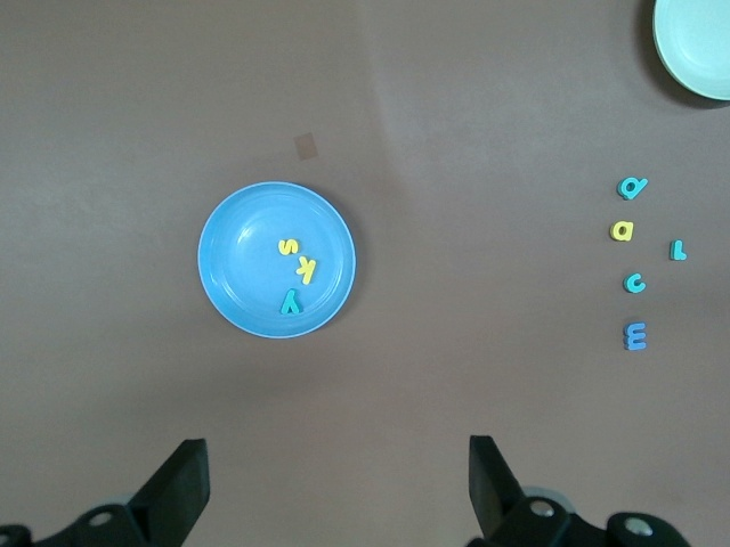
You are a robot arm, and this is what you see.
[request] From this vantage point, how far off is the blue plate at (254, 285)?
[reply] I'd estimate 57.7cm.
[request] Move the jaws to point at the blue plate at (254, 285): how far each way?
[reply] The offset is 13.9cm left and 1.7cm up.
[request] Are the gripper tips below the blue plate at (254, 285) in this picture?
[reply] Yes.
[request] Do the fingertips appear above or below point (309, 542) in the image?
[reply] In the image, the fingertips are above point (309, 542).
